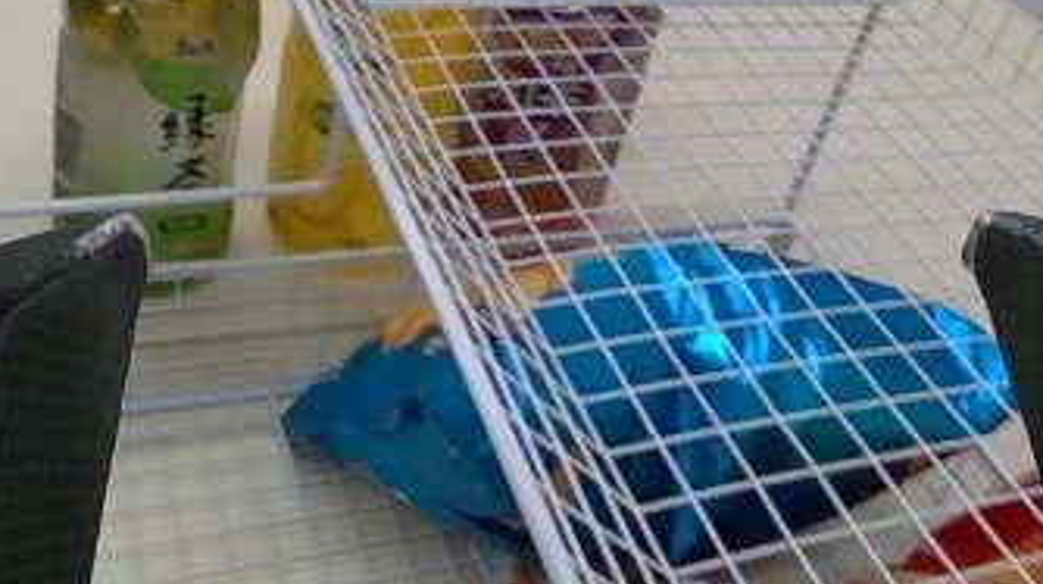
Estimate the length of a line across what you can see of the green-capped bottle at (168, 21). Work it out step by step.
Physical span ~ 5.6 cm
Edge pixels: (66, 17), (256, 26)
Span in pixels = sqrt((256 - 66)**2 + (26 - 17)**2) = 190 px
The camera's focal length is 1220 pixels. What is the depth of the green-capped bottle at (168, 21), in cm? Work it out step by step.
Depth = focal length * physical span / span in pixels = 1220 * 5.6 / 190 = 36.0 cm
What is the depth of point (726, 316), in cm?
30.9
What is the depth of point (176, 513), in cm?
33.9
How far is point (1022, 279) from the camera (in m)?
0.10
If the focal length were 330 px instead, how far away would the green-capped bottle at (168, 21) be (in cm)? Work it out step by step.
Depth = focal length * physical span / span in pixels = 330 * 5.6 / 190 = 9.7 cm
